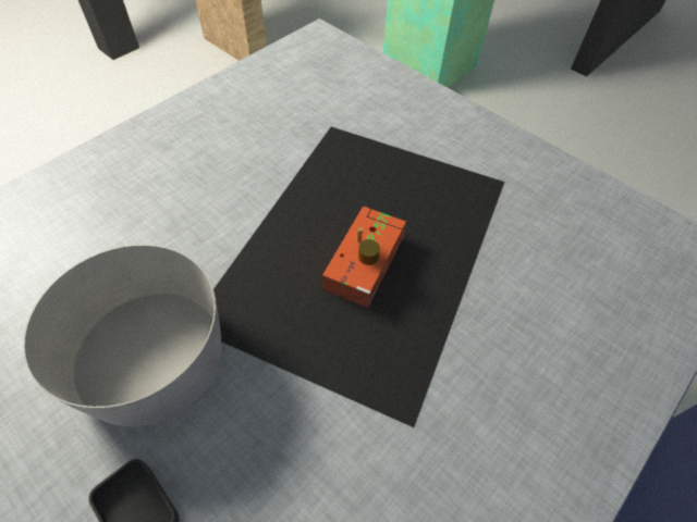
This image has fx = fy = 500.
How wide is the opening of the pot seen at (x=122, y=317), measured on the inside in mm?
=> 183 millimeters
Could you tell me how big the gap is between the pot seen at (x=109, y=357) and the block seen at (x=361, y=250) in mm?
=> 131 millimeters
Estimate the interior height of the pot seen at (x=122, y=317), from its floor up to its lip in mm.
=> 88 millimeters
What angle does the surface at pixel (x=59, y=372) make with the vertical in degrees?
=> 7 degrees
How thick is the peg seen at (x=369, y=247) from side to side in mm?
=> 26 millimeters
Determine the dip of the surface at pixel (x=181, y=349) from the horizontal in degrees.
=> 0 degrees
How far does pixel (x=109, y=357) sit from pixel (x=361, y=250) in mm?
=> 317 millimeters
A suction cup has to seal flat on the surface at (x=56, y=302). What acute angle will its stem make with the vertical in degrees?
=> 85 degrees
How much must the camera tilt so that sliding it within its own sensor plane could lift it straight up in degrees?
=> 55 degrees
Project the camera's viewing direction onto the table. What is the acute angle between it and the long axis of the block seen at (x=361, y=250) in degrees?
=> 22 degrees
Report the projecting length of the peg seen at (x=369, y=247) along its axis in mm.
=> 19 millimeters
